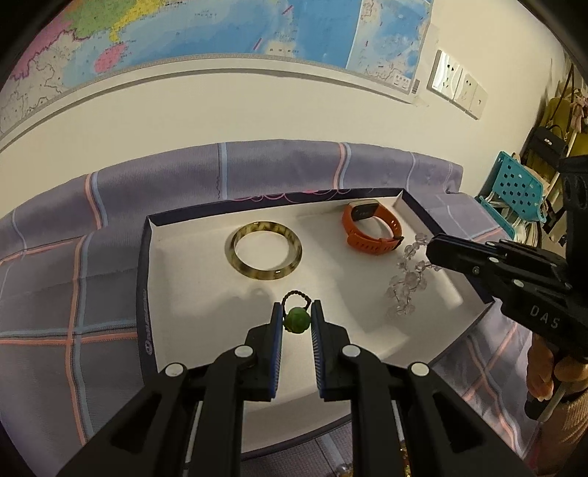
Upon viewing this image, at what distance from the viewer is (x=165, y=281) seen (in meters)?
0.159

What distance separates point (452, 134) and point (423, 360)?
494 millimetres

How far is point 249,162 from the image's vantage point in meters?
0.253

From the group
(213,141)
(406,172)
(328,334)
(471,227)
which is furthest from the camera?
(406,172)

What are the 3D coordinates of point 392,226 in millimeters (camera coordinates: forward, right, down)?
(240, 112, -31)

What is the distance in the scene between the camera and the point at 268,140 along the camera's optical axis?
0.854ft

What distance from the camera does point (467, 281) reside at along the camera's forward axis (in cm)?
19.7

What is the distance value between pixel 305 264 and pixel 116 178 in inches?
9.28

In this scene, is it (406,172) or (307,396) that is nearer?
(307,396)

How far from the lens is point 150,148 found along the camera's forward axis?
204 millimetres

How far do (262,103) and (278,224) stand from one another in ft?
0.503

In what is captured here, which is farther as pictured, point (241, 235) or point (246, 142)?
point (246, 142)

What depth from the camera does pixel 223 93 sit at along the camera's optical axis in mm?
195

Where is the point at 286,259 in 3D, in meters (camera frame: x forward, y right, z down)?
(0.193, -0.007, 0.006)

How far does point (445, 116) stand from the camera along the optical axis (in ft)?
1.060

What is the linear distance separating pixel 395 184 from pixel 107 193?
448 millimetres

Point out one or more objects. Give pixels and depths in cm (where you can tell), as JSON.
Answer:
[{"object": "orange watch", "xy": [370, 229], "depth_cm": 24.4}, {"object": "purple checked cloth", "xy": [55, 292]}, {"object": "white tray", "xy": [191, 265], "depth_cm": 17.3}, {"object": "little green bead", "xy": [297, 319], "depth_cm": 11.7}, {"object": "yellow-brown bangle", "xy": [267, 250]}]

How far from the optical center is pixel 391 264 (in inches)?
8.41
